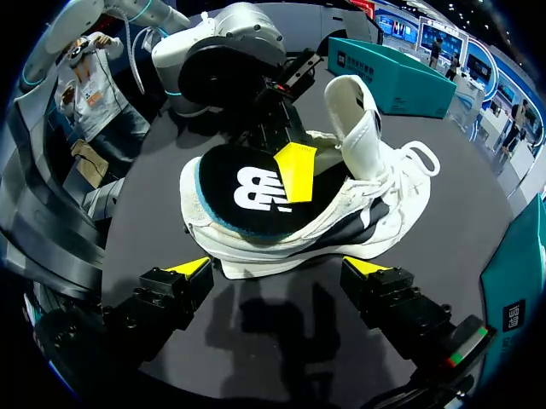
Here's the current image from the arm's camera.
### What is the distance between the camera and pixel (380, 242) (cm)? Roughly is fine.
17 centimetres.

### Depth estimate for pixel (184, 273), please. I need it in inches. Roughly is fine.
Roughly 3 inches from the viewpoint.

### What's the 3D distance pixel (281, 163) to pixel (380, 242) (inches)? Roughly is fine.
Just about 5 inches.

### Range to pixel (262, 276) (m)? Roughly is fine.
Approximately 0.18 metres.

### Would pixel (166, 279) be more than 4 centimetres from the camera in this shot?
Yes

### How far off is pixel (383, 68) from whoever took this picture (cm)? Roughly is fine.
28 centimetres or so.

